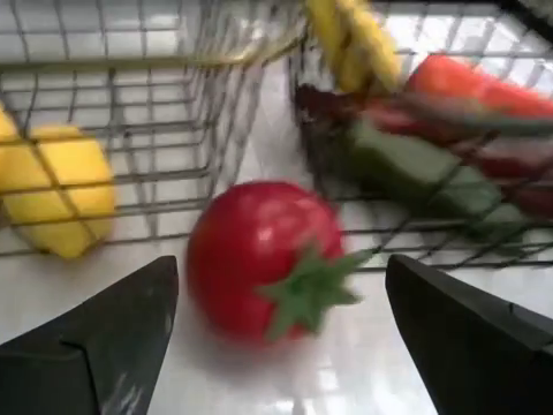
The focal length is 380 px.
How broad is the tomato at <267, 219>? 64 mm
